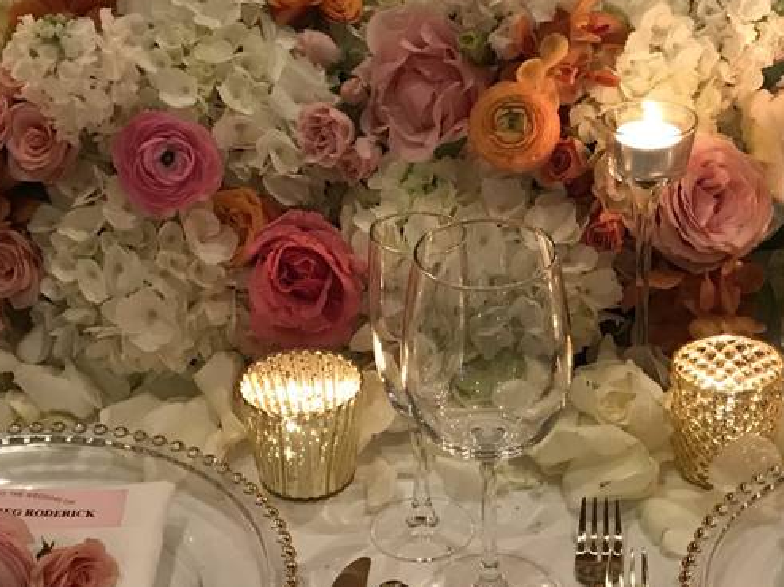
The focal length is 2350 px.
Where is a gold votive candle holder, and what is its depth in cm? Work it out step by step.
Pixel: (302, 421)
Edges: (295, 349), (310, 498)
Span in pixels = sqrt((310 - 295)^2 + (498 - 349)^2) = 150 px
Physical span ≈ 8.2 cm
Distance from the camera = focal length * physical span / span in pixels = 2350 * 8.2 / 150 = 128.5 cm
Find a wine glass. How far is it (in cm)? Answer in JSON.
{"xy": [486, 400], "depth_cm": 114.0}
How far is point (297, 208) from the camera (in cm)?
136.5
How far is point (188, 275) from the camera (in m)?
1.327
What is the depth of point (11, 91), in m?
1.319
